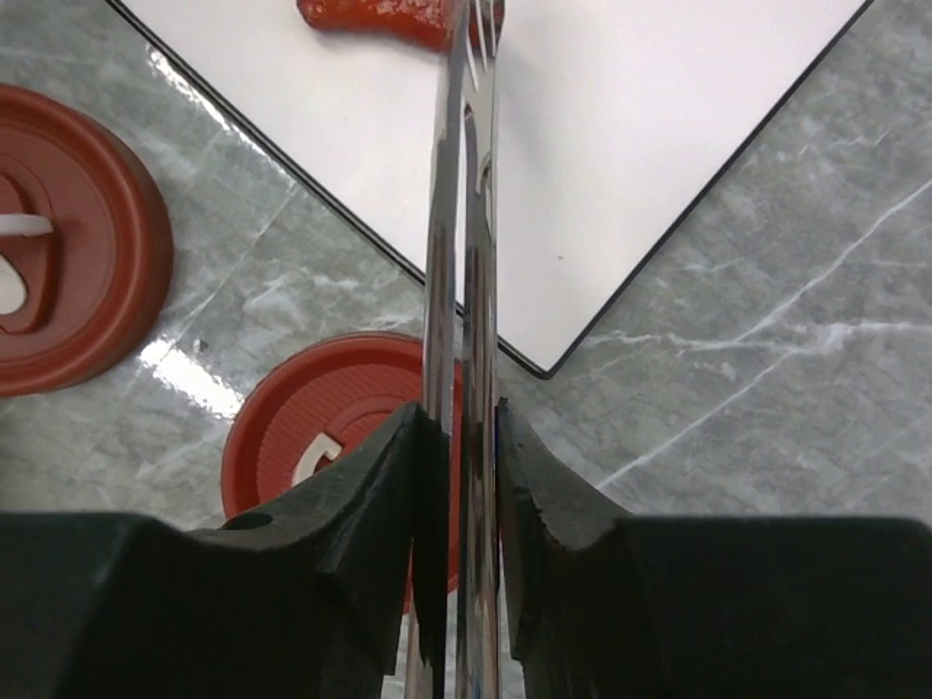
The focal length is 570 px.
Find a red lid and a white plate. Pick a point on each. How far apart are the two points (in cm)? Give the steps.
Red lid: pixel (95, 275), depth ~ 21.3 cm
White plate: pixel (629, 98), depth ~ 23.3 cm
Gap in the image plane ~ 21.9 cm
Depth gap = 23.3 - 21.3 = 2.0 cm
Total distance = sqrt(gap in the image plane**2 + depth gap**2) = sqrt(21.9**2 + 2.0**2) = 22.0 cm
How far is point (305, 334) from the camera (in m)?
0.238
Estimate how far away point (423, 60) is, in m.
0.224
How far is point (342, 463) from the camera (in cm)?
10.1
